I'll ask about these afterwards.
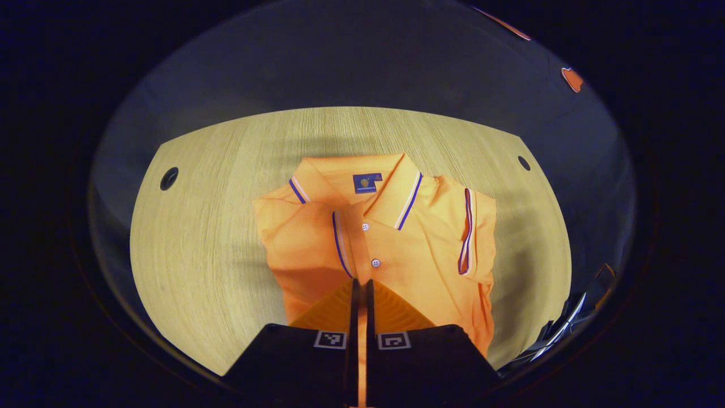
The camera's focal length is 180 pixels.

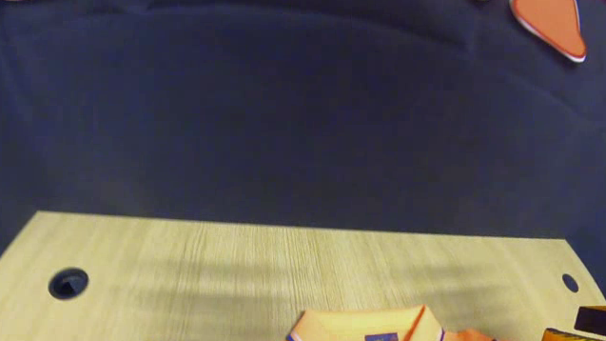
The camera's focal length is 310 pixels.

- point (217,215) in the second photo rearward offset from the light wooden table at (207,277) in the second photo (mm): 74
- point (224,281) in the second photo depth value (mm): 322
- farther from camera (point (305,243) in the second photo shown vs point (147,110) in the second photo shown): point (305,243) in the second photo shown
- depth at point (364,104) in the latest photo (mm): 310
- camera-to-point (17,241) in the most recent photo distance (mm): 293
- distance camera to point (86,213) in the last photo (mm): 345
